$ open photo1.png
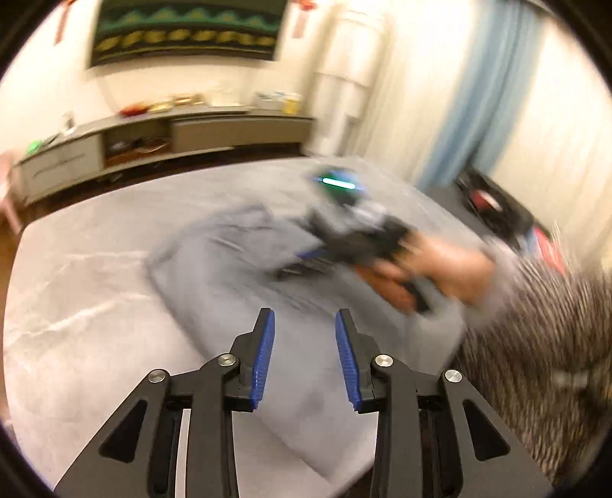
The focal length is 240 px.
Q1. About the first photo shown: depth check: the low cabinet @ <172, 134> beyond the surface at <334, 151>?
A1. no

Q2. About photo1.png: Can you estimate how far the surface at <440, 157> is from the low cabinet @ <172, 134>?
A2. Around 2.16 m.

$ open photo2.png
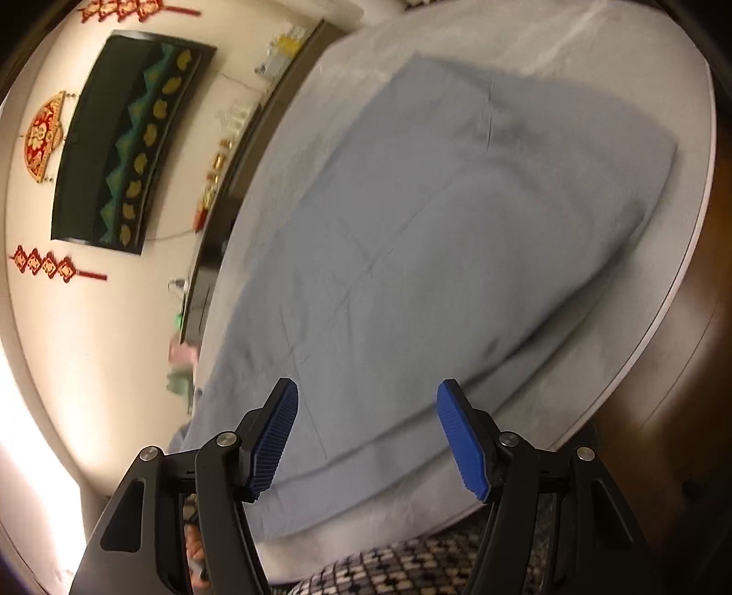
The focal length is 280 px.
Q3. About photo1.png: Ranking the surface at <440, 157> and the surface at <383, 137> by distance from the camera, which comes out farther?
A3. The surface at <383, 137> is the farther one.

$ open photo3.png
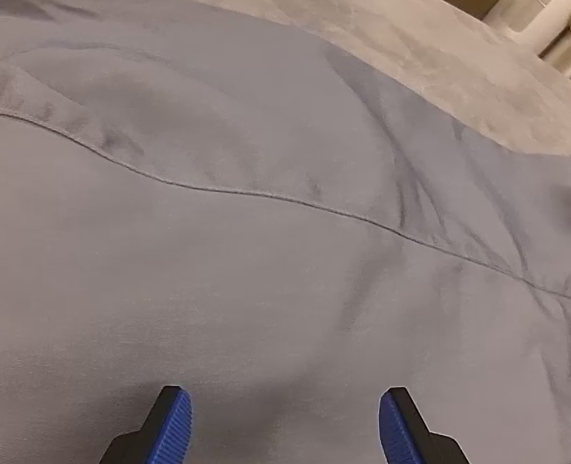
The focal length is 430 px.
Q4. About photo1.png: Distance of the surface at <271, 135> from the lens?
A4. It's roughly 1.78 m from the lens.

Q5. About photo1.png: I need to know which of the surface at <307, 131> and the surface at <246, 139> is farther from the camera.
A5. The farther one is the surface at <307, 131>.

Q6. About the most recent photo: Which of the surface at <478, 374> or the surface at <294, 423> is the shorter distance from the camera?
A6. The surface at <294, 423> sits closer.

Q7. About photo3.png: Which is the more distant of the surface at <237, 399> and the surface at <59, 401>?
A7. That would be the surface at <237, 399>.

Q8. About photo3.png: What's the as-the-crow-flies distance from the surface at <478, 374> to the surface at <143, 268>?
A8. Close to 0.17 m.

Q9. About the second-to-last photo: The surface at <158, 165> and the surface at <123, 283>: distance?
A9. Somewhere around 0.96 m.

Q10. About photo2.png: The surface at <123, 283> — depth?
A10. The depth is 1.59 m.

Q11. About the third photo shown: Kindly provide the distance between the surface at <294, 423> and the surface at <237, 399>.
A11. Best guess: 0.02 m.

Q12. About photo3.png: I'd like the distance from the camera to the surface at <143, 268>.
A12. Its depth is about 0.15 m.

